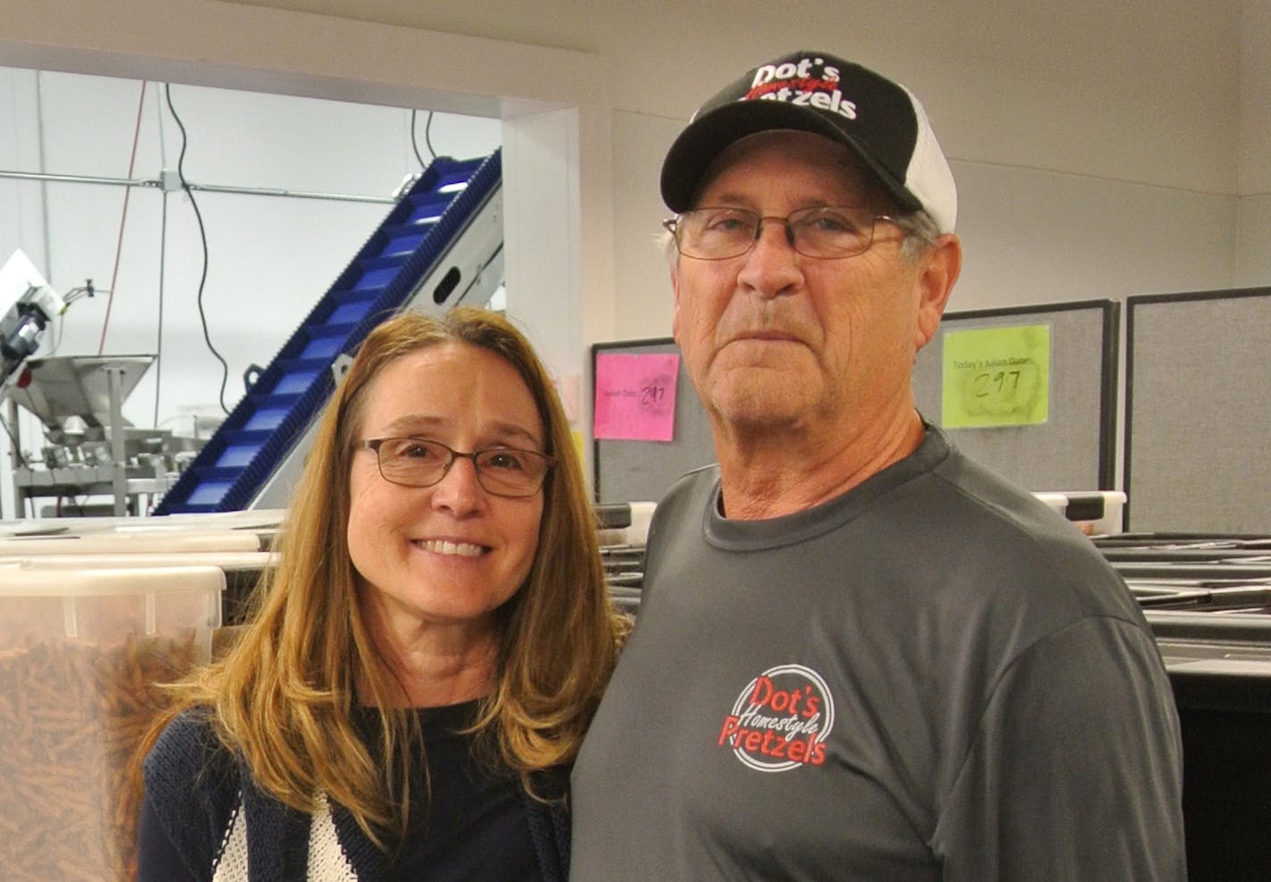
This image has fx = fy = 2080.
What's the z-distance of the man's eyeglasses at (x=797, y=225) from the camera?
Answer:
Measured from the camera, the man's eyeglasses at (x=797, y=225) is 136 centimetres away.
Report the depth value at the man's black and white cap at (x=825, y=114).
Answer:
The distance from the camera to the man's black and white cap at (x=825, y=114) is 134 centimetres.
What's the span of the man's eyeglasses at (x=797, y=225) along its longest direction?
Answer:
Along its longest axis, the man's eyeglasses at (x=797, y=225) measures 15 centimetres.
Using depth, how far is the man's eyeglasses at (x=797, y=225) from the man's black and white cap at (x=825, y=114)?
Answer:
The 3D distance between the man's eyeglasses at (x=797, y=225) and the man's black and white cap at (x=825, y=114) comes to 7 centimetres.
